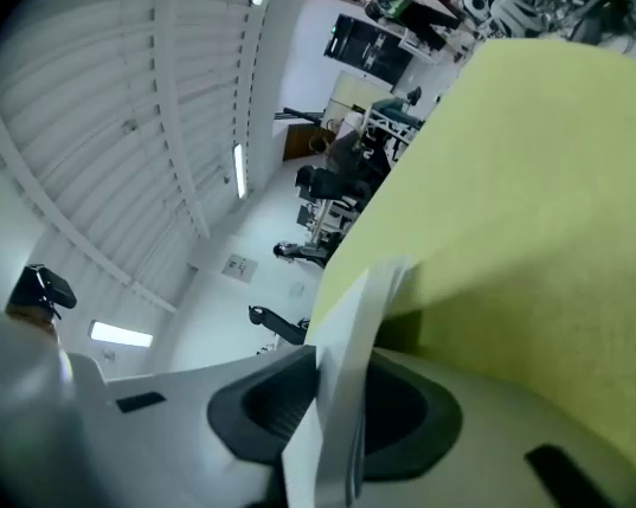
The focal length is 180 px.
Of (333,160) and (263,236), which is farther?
(263,236)

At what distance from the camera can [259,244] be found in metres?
3.782

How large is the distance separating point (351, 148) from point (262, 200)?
325.9 centimetres

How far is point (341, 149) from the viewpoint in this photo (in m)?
1.580

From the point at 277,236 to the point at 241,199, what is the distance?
4.409 feet

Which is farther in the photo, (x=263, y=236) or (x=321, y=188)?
(x=263, y=236)

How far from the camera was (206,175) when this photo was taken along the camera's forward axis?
2642mm

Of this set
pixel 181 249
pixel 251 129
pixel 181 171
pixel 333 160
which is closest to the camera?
pixel 333 160

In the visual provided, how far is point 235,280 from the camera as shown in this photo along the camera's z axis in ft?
10.939

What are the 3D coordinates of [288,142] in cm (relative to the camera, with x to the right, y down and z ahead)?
(-93.3, -335.6, 496.9)

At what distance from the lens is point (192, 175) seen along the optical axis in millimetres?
2322

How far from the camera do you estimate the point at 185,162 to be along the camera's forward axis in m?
1.935

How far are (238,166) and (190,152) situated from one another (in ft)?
3.981

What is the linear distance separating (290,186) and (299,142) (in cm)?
159.8

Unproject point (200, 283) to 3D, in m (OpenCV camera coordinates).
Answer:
(-2.301, 0.551, 3.184)

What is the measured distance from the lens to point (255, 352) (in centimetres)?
282.3

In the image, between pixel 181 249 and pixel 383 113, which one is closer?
pixel 383 113

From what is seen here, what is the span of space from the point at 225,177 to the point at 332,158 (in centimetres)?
253.7

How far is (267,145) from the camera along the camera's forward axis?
3587 mm

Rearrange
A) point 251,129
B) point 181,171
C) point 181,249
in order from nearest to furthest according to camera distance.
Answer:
1. point 181,171
2. point 181,249
3. point 251,129

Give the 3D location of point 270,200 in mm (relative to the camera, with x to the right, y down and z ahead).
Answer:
(-1193, -1336, 4387)

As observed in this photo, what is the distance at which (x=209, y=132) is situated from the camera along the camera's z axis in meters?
2.213

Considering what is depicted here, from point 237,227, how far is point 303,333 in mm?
3118
